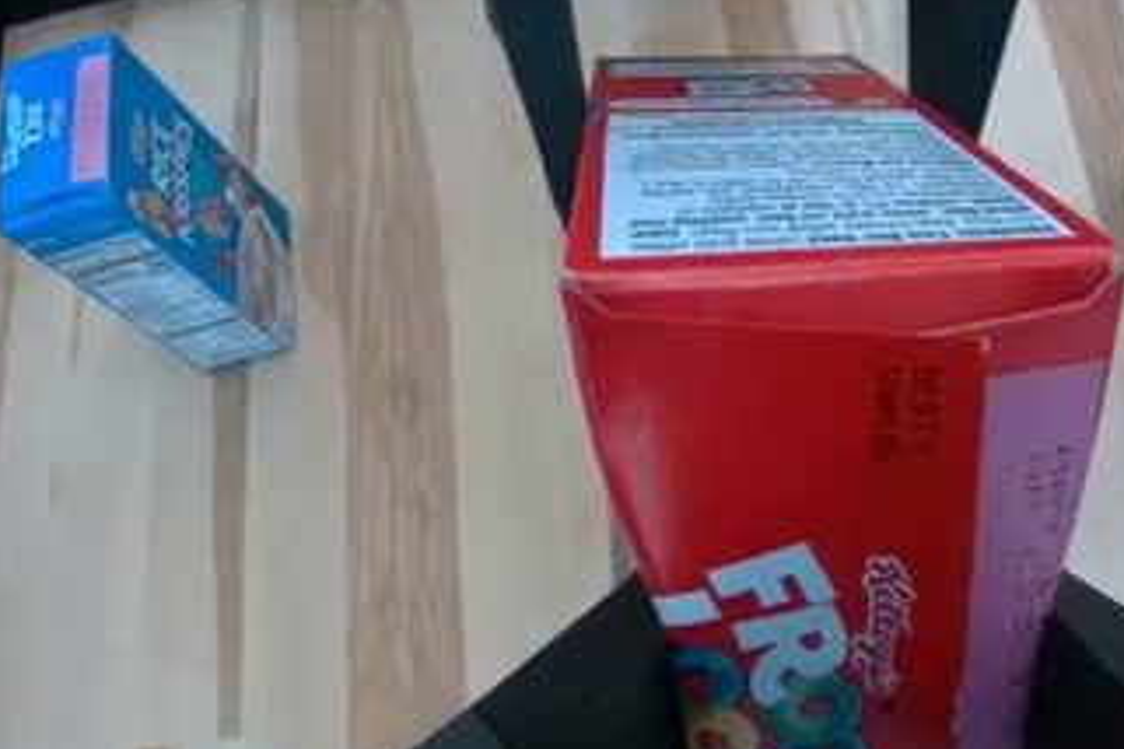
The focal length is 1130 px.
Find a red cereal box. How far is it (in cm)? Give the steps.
Position in the image: (835, 491)
Endpoints: (608, 484), (1065, 552)
Size in pixels = sqrt((1065 - 608)^2 + (552 - 484)^2) = 462 px
Real size: about 3.6 cm
Depth = focal length * real size / size in pixels = 1130 * 3.6 / 462 = 8.8 cm
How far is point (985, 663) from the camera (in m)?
0.090
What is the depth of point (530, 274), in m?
0.475
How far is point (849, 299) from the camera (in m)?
0.076
